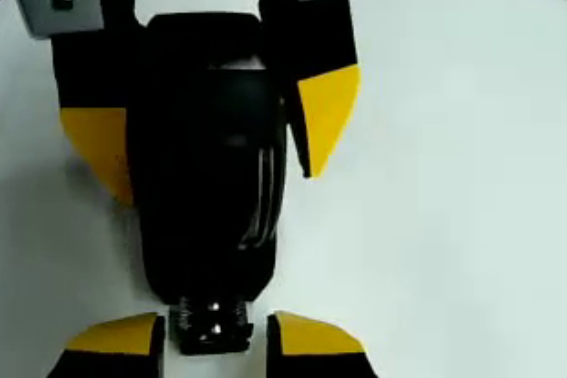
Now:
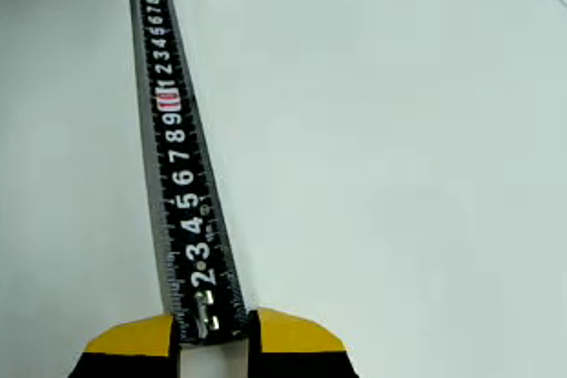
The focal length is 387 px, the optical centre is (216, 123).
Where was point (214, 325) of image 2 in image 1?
moved
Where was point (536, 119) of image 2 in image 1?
out of view
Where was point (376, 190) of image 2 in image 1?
out of view
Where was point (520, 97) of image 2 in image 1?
out of view
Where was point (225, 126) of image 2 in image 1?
out of view
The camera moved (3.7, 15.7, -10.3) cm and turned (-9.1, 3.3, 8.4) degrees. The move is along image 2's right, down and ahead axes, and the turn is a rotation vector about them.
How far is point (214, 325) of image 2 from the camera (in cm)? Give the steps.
Same point in image 1: it moved, so can't triangulate
Depth by eye ≈ 11.2 cm
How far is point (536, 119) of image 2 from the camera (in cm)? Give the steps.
Same point in image 1: out of view, so can't triangulate
Depth by eye ≈ 16.5 cm
